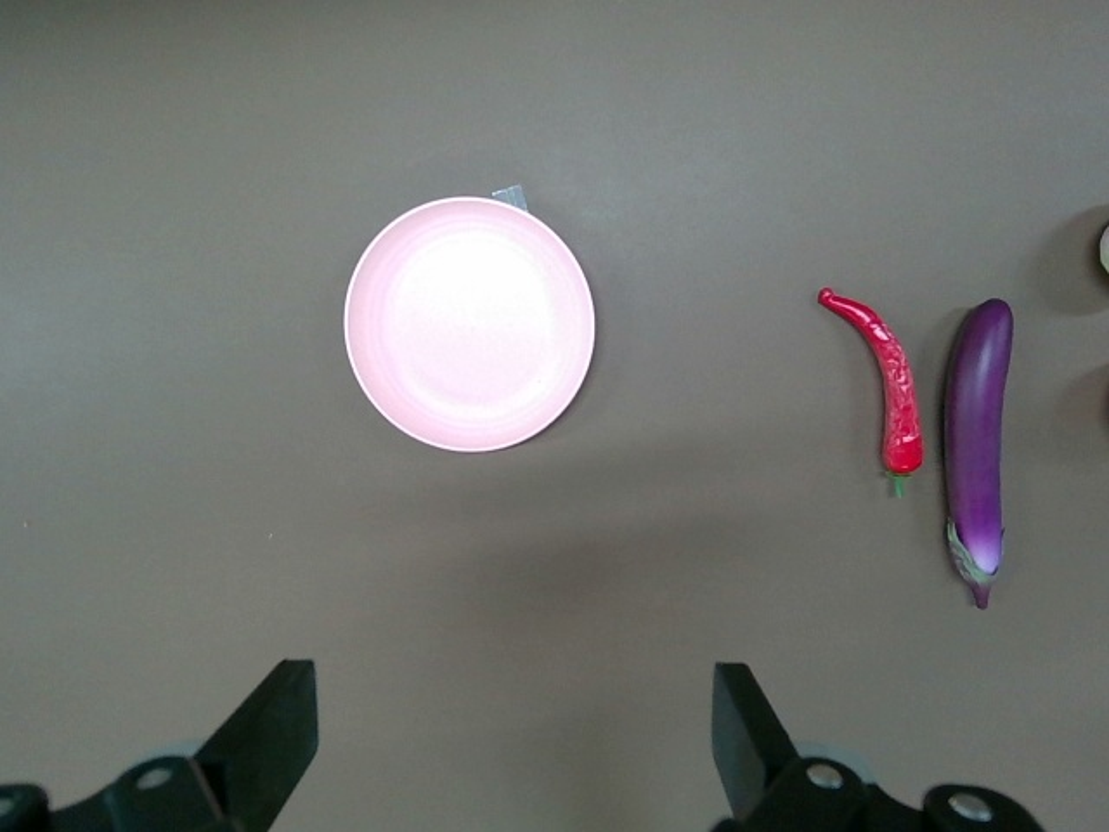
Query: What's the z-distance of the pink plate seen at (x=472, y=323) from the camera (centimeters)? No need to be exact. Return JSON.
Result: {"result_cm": 54}
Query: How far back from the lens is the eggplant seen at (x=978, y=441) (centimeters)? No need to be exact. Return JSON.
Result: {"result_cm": 51}
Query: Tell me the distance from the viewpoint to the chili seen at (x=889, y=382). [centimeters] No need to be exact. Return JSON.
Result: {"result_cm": 53}
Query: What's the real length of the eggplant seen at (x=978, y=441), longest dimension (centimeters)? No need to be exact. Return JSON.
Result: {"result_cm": 20}
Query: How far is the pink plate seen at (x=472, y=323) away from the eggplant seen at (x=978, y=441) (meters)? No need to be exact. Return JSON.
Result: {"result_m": 0.41}
